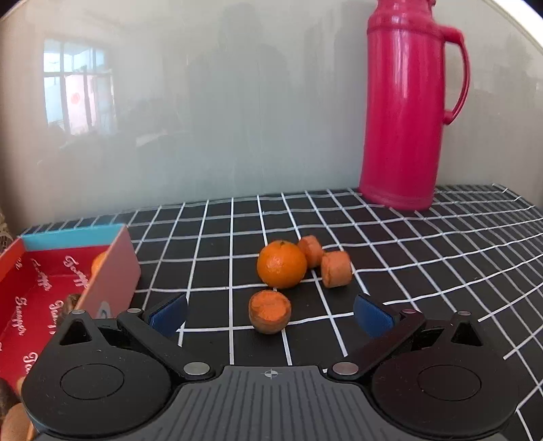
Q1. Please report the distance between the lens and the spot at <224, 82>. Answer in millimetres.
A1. About 344 millimetres from the camera.

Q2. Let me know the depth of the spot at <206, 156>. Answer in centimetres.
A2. Depth: 39.8 centimetres.

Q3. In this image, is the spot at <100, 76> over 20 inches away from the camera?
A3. no

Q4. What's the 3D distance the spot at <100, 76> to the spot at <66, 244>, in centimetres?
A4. I'd say 30.1 centimetres.

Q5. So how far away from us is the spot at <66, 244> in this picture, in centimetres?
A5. It's roughly 20.9 centimetres from the lens.

